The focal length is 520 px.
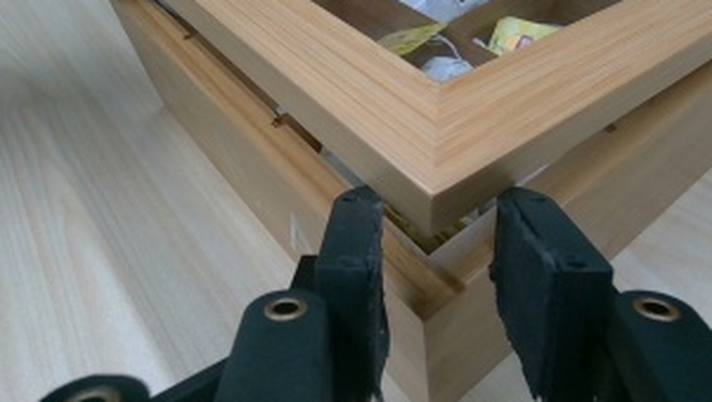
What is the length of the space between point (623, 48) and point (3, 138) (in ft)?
1.045

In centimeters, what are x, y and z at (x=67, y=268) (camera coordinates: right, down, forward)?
(-12.5, 2.9, 23.3)

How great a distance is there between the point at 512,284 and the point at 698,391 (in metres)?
0.036

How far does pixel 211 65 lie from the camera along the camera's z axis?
0.187 meters

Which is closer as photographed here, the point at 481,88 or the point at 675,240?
the point at 481,88

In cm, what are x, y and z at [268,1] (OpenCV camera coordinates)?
(-2.3, -5.3, 13.7)

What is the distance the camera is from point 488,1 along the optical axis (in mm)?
188

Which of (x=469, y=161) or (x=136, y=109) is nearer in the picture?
(x=469, y=161)

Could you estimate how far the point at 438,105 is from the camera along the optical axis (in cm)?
9.5

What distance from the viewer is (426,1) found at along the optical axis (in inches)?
8.30

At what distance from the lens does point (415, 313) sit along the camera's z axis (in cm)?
11.5

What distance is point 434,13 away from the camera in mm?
202

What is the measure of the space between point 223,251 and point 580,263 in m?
0.181

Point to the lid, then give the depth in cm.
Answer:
(438, 161), 8.5 cm

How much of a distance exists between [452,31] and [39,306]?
0.653 ft

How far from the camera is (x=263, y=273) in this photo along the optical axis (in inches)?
8.54

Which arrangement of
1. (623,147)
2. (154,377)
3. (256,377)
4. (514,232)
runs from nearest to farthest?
(256,377)
(514,232)
(623,147)
(154,377)

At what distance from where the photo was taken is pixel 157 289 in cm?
21.9
